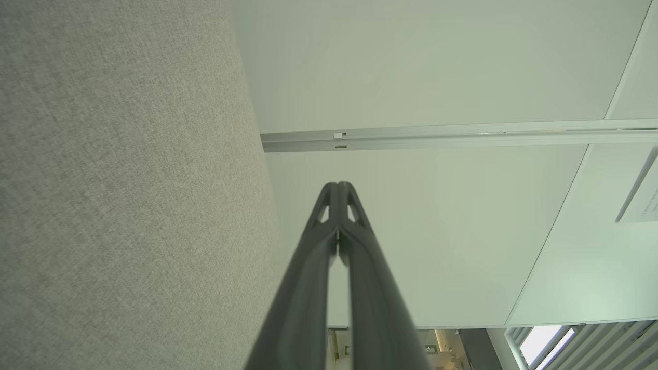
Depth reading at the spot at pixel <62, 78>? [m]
About 0.121 meters.
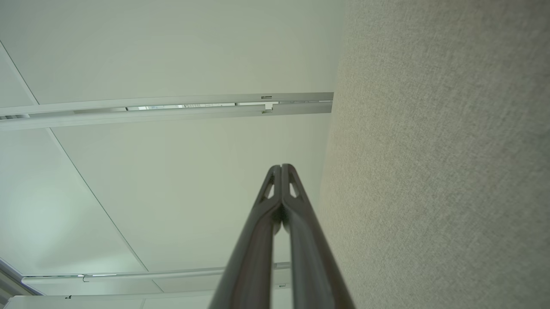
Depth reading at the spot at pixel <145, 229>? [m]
About 1.048 meters.
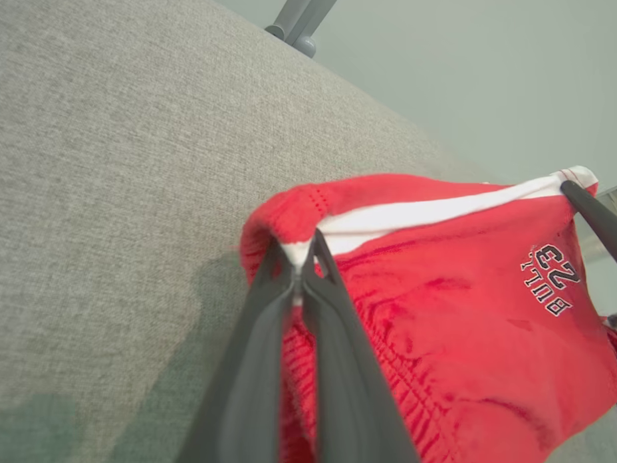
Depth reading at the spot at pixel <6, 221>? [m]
About 0.092 meters.
